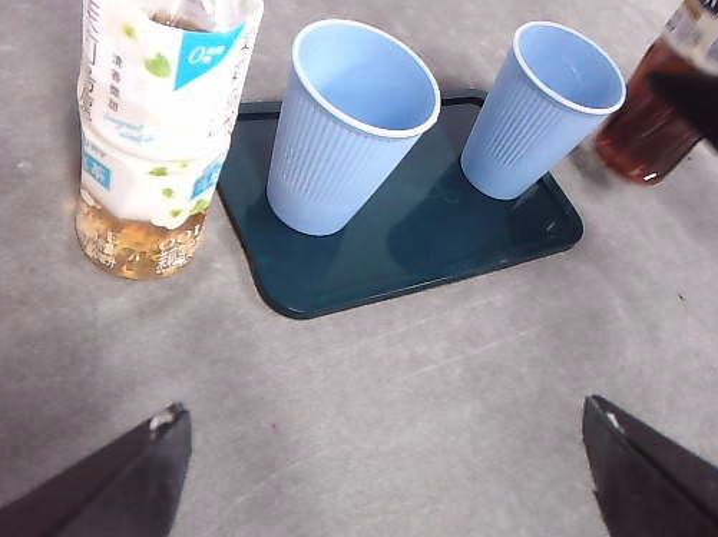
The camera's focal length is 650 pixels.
The real-world width of the blue cup at pixel (536, 119) is close to 71 millimeters.
The true length of the blue cup at pixel (536, 119), not its pixel size, is 121 millimeters.
In camera coordinates, the tray has a depth of 444 millimeters.
Depth comparison of the blue cup at pixel (536, 119) and the bottle at pixel (172, 5): the farther is the blue cup.
